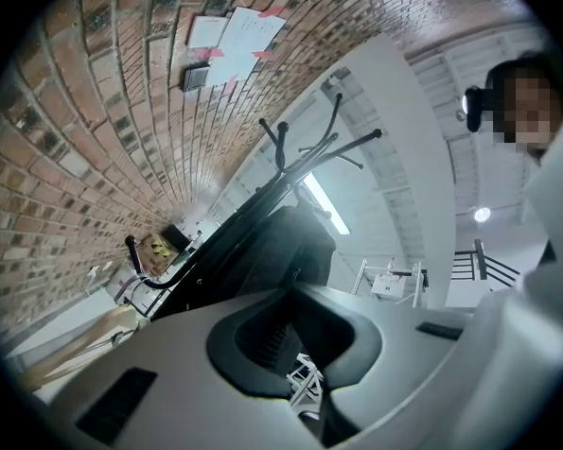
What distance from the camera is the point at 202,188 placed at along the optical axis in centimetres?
159.1

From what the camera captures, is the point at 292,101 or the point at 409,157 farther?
the point at 292,101

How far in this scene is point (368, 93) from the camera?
712 mm

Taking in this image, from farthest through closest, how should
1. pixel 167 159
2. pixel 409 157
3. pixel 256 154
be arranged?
pixel 256 154 → pixel 409 157 → pixel 167 159

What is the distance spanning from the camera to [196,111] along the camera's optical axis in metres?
0.433

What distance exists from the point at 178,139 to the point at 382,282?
1811 millimetres

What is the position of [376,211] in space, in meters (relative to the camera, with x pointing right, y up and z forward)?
(1.383, 0.190, 1.841)

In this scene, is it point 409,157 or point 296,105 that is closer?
point 409,157

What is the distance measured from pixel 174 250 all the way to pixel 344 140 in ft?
8.279

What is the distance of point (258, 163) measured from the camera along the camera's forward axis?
7.857 feet

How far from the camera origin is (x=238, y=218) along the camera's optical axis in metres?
0.245

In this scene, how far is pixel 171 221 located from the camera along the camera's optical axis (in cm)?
171.2

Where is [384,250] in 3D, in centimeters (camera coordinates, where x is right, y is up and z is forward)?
(187.8, -48.2, 224.8)

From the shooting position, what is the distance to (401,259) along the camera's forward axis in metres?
2.122

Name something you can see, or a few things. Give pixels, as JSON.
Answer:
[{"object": "bag", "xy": [267, 251]}]

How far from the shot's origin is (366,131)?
1214 millimetres

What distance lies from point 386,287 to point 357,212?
1313 mm

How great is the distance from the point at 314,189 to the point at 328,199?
221 millimetres
